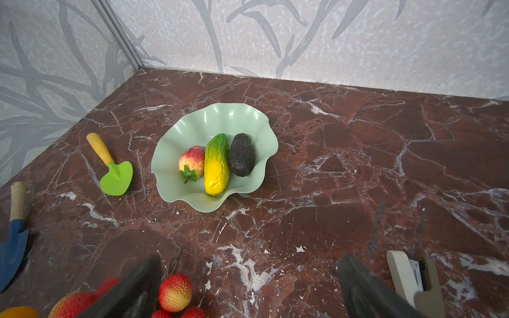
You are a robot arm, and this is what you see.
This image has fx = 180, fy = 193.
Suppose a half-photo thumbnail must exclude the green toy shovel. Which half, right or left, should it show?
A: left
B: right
B

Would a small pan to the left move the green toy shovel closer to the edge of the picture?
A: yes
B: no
B

